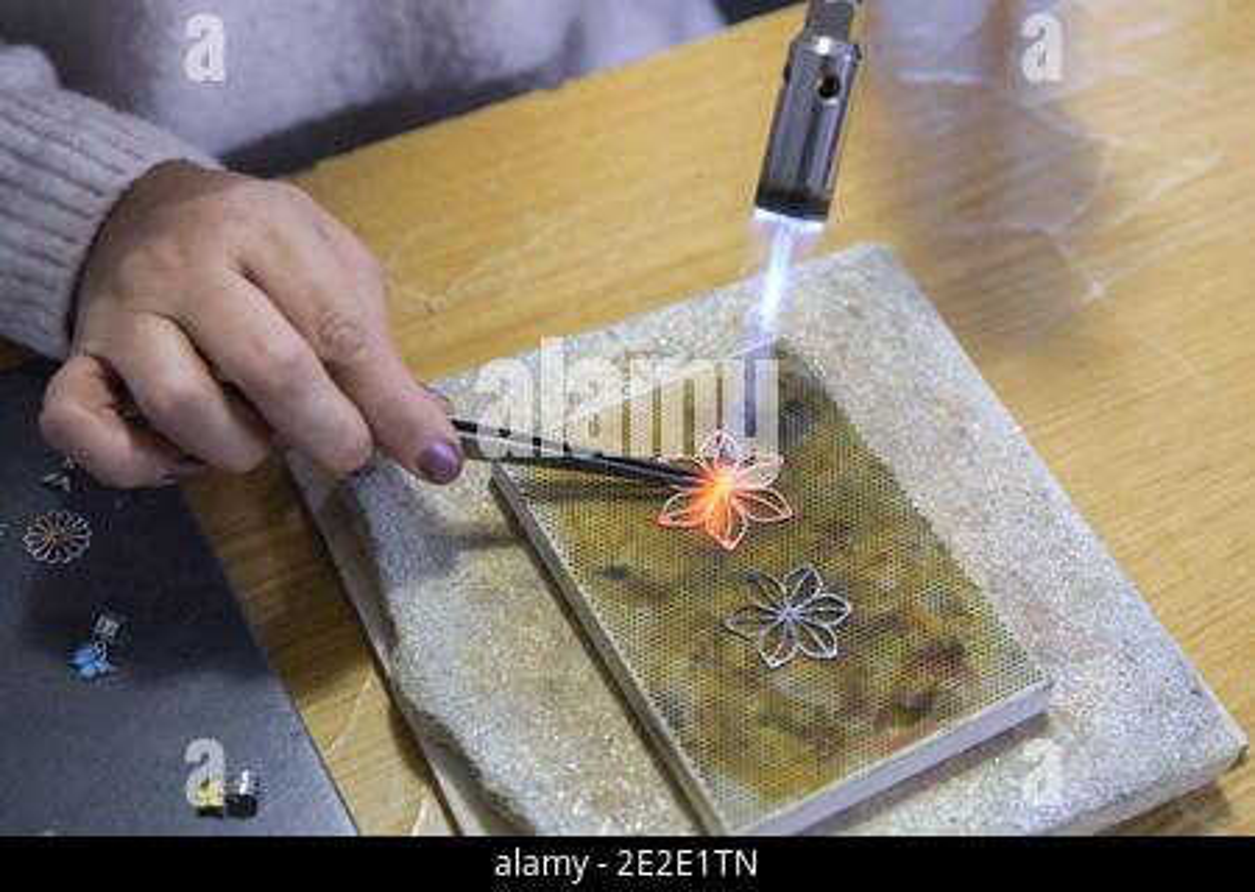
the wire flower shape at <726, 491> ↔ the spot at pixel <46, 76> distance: 31.3 cm.
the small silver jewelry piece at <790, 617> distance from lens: 72.9 cm.
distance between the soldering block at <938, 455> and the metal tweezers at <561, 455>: 13.7 cm.
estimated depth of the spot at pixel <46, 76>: 84.9 cm.
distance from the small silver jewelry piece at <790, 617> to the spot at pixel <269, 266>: 21.1 cm.
